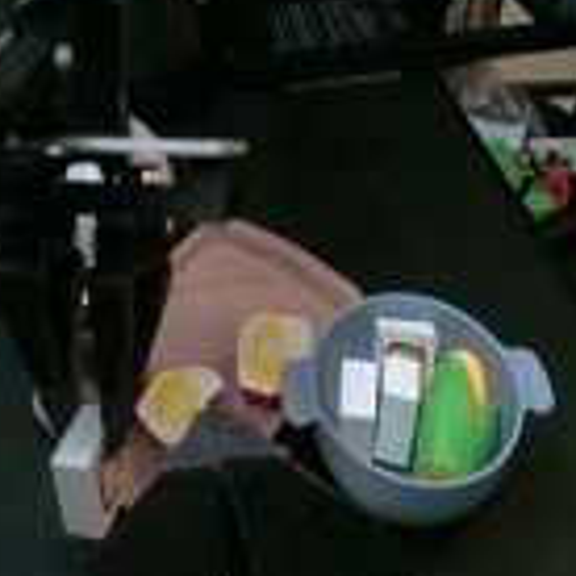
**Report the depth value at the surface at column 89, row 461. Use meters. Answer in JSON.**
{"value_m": 0.341}

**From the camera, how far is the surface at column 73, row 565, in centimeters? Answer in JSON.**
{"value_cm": 40.1}

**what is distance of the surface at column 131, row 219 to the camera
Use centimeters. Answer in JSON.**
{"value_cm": 27.3}

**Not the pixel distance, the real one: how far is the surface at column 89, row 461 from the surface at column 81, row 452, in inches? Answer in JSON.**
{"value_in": 0.3}

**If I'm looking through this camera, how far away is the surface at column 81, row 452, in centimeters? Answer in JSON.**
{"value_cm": 34.3}

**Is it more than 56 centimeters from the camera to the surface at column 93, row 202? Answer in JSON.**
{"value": false}

